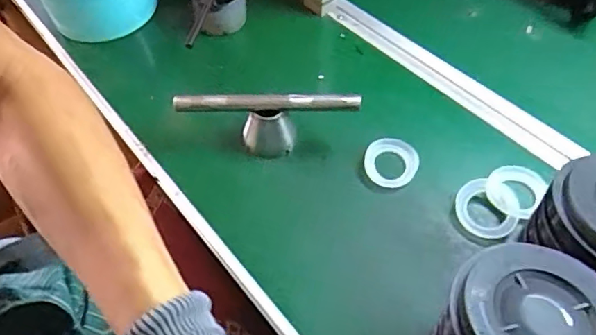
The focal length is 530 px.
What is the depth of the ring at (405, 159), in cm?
58.3
